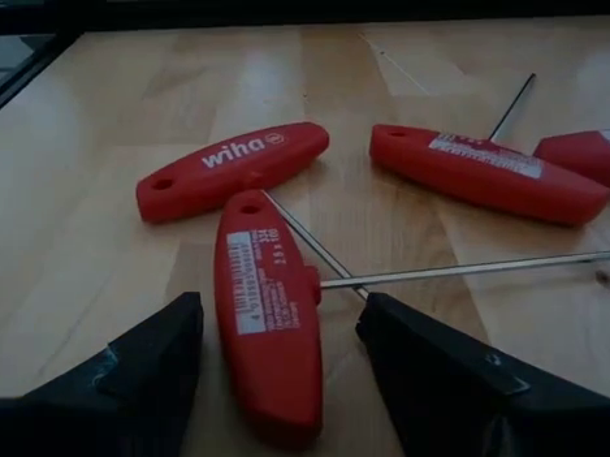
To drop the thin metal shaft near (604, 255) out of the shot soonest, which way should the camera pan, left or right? left
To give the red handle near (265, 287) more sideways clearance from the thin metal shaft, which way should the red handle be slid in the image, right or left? left
